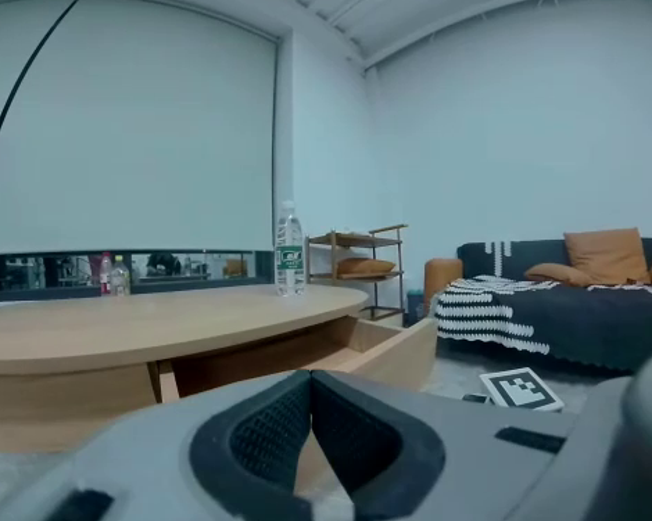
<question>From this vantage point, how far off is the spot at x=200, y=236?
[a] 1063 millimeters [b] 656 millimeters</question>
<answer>[a]</answer>
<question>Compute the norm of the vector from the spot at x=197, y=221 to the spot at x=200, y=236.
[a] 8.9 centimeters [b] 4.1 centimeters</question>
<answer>[a]</answer>
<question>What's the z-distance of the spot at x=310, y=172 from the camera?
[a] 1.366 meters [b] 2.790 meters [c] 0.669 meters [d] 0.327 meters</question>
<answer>[a]</answer>
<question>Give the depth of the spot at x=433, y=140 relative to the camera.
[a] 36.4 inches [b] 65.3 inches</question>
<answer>[b]</answer>
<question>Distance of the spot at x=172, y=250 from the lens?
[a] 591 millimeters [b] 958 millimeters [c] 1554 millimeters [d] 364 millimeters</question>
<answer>[b]</answer>
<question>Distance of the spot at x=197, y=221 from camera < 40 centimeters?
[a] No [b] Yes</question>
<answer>[a]</answer>
